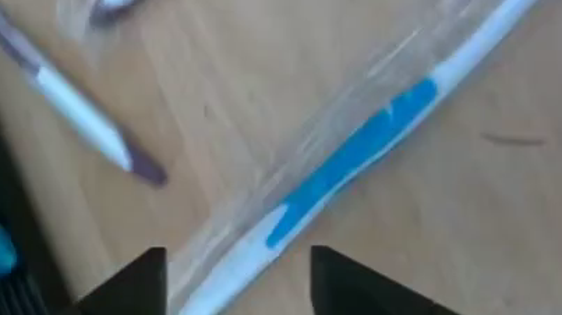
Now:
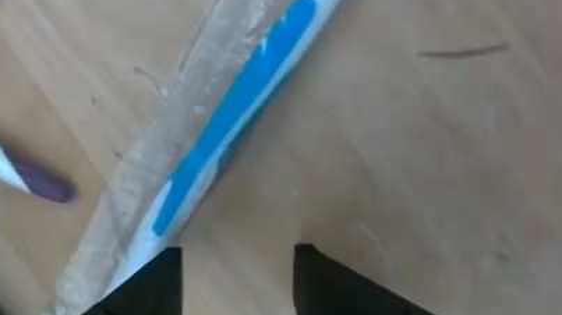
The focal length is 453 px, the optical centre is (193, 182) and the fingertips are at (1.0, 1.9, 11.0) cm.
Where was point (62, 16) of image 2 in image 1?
[200, 41]
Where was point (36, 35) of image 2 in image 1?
[174, 50]
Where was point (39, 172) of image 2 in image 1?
[145, 158]
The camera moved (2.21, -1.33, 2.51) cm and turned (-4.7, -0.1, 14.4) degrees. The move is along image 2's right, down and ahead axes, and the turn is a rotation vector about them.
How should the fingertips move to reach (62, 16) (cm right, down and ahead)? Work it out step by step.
Match in image 1: (200, 41)
Lens distortion: small
Without the rotation = (200, 41) rotated by (4.7, 0.1, -14.4) degrees = (160, 2)
Disparity in x = 160 − 62 = 98 px
Pixels from centre = 160 − 193 = -33 px
Depth = (focal length × move right − pixels from centre × move ahead) / disparity = (453 × 2.21 − (-33) × 2.51) / 98 = (1001.13 − (-82.83)) / 98 = 1083.96 / 98 = 11.1 cm
Right of the camera = (x − centre x) × depth / focal length = (62 − 193) × 11.1 / 453 = -3.2 cm
Down from the camera = (y − centre y) × depth / focal length = (16 − 182) × 11.1 / 453 = -4.1 cm
From the fingertips = (right, down, depth) − fingertips = (-3.2, -4.1, 11.1) − (1.0, 1.9, 11.0) = (-4.2, -6.0, 0.1) cm
Between the fingers? no
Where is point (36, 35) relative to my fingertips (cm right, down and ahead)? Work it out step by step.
Match in image 1: (174, 50)
Lens distortion: small
Without the rotation = (174, 50) rotated by (4.7, 0.1, -14.4) degrees = (136, 18)
Disparity in x = 136 − 36 = 100 px
Pixels from centre = 136 − 193 = -57 px
Depth = (focal length × move right − pixels from centre × move ahead) / disparity = (453 × 2.21 − (-57) × 2.51) / 100 = (1001.13 − (-143.07)) / 100 = 1144.2 / 100 = 11.4 cm
Right of the camera = (x − centre x) × depth / focal length = (36 − 193) × 11.4 / 453 = -4.0 cm
Down from the camera = (y − centre y) × depth / focal length = (35 − 182) × 11.4 / 453 = -3.7 cm
From the fingertips = (right, down, depth) − fingertips = (-4.0, -3.7, 11.4) − (1.0, 1.9, 11.0) = (-5.0, -5.6, 0.4) cm
Between the fingers? no
